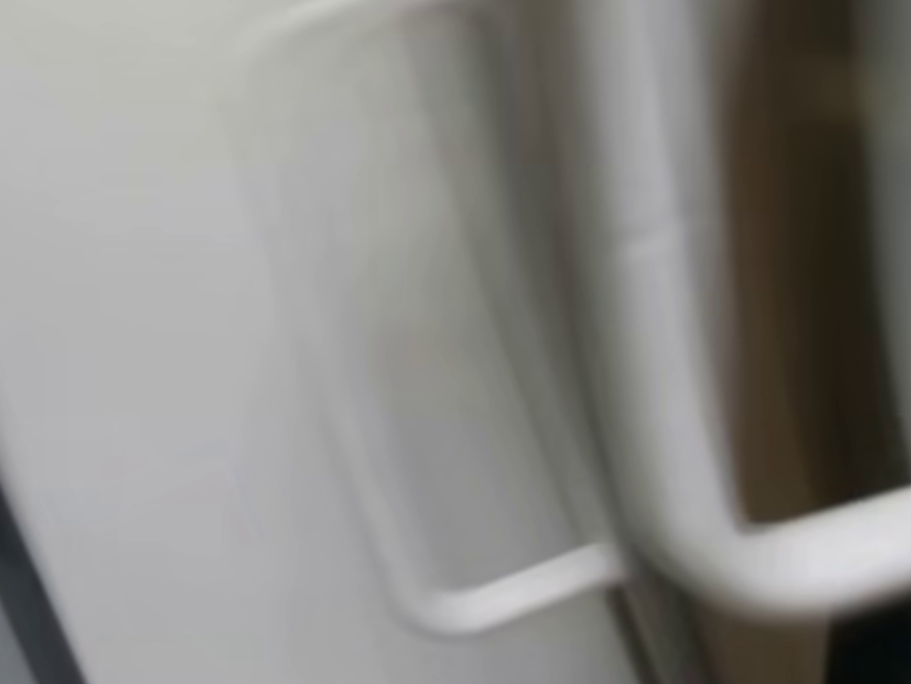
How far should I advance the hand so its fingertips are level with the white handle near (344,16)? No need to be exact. 14 cm in the pointing direction.
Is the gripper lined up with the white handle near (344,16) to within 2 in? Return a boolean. True
